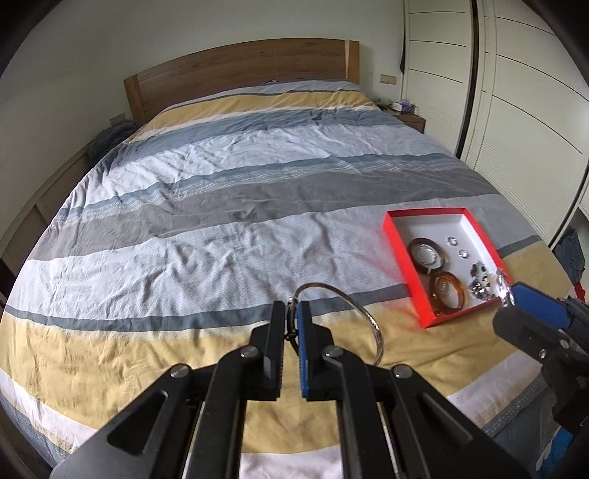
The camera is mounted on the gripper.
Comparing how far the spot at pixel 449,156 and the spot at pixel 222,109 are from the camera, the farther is the spot at pixel 222,109.
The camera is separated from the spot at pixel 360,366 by 7 centimeters.
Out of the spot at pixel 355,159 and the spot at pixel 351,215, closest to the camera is the spot at pixel 351,215.
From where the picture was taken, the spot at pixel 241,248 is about 37 centimeters away.
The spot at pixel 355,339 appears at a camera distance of 26 centimeters.
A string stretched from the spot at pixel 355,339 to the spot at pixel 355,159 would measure 51 centimeters.
